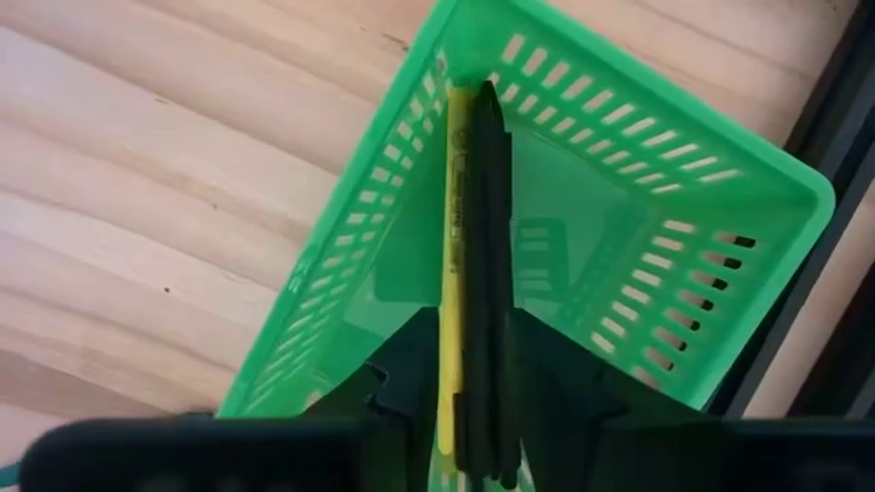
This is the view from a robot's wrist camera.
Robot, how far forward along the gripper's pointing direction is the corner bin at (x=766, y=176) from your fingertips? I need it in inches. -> 0.9 inches.
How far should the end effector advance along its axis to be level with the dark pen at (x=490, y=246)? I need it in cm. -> That'd be 3.5 centimeters.
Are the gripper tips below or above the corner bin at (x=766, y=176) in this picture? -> In the picture, the gripper tips are below the corner bin at (x=766, y=176).
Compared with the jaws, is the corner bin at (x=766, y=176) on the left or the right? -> The answer is right.
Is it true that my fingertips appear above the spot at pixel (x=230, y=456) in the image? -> Yes.
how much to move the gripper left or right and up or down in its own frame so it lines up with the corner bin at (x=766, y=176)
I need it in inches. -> It's 3.1 inches to the right and 1.3 inches up in the gripper's frame.
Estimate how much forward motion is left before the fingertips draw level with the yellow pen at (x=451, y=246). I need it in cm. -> I'd say 3.9 centimeters.
